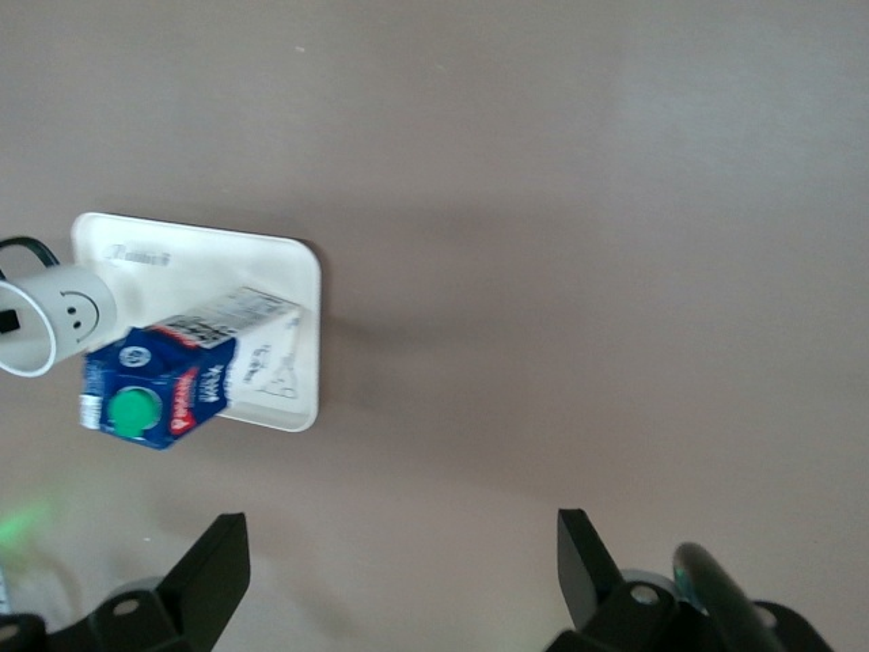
Prompt: how far r the fingers from the milk at (171,383)
(in cm) Write numbers in words.
Response: thirty centimetres

